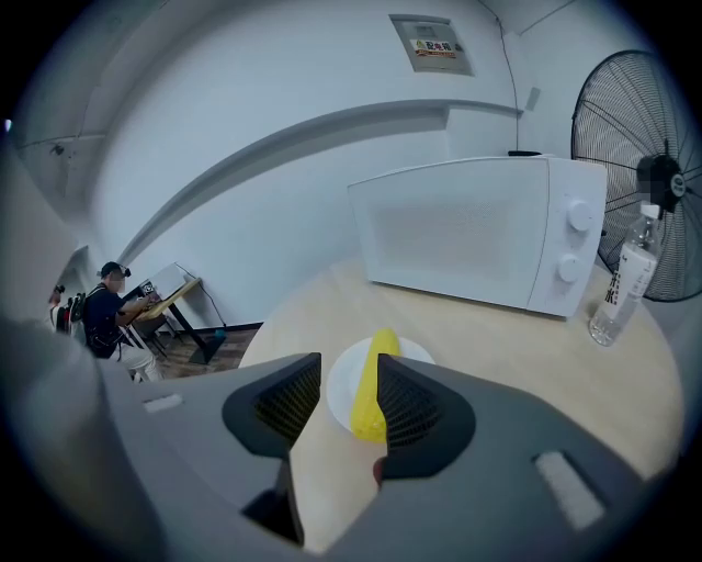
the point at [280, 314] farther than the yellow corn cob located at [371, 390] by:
26.6 centimetres
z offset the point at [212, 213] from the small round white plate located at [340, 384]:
88.7 centimetres
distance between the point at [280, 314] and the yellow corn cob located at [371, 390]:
34.6 centimetres
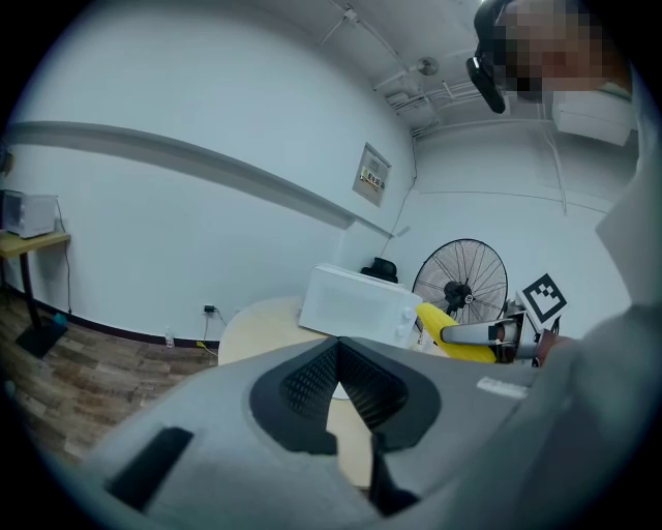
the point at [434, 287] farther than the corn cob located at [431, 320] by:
86.0 centimetres
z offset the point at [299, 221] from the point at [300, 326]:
70.4 centimetres
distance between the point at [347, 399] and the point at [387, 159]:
204.6 centimetres
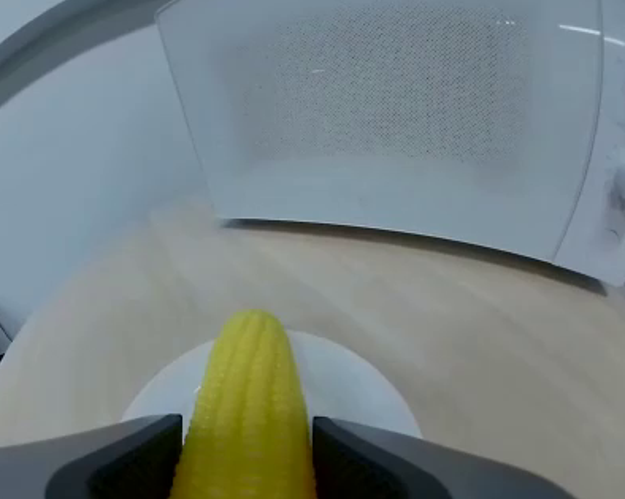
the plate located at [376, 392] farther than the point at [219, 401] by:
3.7 centimetres
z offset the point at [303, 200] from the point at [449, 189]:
5.1 centimetres
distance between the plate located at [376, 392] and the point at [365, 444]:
6.0 centimetres
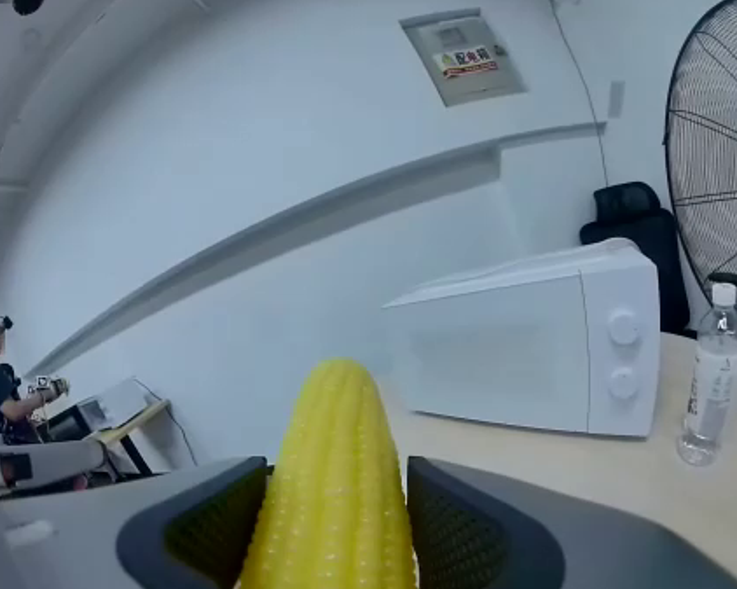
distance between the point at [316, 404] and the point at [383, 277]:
124.3 centimetres
